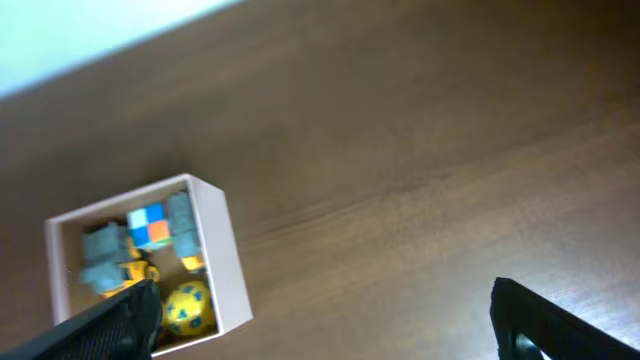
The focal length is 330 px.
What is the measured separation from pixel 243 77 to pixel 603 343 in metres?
0.532

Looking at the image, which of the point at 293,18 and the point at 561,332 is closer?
the point at 561,332

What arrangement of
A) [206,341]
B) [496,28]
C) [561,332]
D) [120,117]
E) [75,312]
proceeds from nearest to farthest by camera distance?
[561,332]
[75,312]
[206,341]
[496,28]
[120,117]

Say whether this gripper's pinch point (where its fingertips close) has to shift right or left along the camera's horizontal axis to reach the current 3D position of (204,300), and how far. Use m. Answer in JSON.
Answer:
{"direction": "left", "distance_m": 0.135}

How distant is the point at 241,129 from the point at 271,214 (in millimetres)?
143

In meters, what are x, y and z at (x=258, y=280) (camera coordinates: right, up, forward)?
(-0.080, -0.139, 0.445)

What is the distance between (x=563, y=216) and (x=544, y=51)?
0.244 meters

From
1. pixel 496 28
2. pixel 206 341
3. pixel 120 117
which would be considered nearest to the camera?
pixel 206 341

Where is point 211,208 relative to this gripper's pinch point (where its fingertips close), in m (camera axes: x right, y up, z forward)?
(-0.136, -0.003, 0.323)

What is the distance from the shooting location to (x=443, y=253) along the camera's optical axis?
0.424m

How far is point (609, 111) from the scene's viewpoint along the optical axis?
0.442 m

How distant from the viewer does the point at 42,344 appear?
0.200 ft

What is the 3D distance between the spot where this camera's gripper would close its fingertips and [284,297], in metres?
0.365

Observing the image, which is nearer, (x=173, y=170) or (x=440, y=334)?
(x=440, y=334)

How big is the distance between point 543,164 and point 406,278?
9.53 inches

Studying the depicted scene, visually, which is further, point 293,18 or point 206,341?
point 293,18

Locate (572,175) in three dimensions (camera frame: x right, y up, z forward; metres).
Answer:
(0.340, 0.005, 0.427)

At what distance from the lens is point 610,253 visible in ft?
1.314

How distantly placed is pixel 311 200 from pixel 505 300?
0.380 metres

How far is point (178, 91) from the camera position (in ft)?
1.749

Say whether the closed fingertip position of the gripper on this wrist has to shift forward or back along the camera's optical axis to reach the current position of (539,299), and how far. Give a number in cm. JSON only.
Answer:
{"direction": "back", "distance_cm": 1.7}

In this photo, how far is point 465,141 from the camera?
0.456m

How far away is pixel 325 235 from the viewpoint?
0.448 metres

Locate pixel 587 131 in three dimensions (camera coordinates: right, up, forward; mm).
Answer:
(370, 65, 439)

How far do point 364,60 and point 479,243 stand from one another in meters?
0.314

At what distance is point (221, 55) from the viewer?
0.540 metres

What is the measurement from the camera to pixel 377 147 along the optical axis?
18.48 inches
